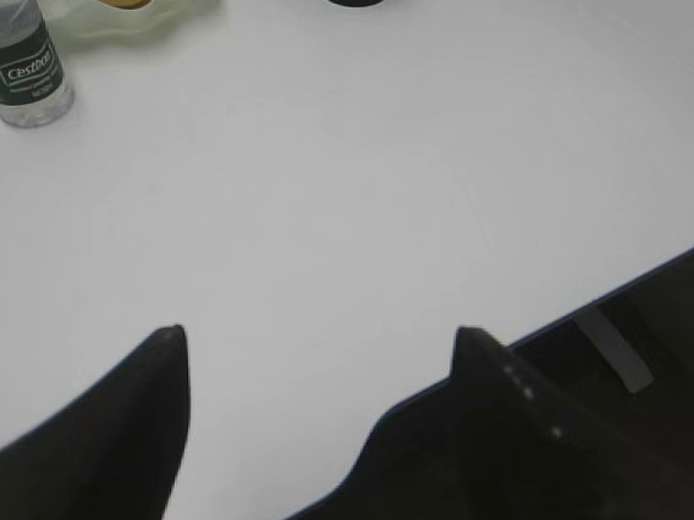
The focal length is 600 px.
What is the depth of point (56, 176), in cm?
43.7
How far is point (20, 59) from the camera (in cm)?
41.9
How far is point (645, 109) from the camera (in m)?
0.499
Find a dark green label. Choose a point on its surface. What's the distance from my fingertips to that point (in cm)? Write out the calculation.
Where the fingertips would meet: at (315, 366), depth ≈ 12.0 cm
Dark green label: at (17, 64), depth ≈ 42.0 cm
Ahead = object depth - fingertip depth = 42.0 - 12.0 = 30.0 cm
Right of the fingertips ≈ -20.1 cm
Down from the fingertips ≈ -13.2 cm
Total distance = √(ahead² + right² + down²) = √(30.0² + (-20.1)² + (-13.2)²) = 38.4 cm
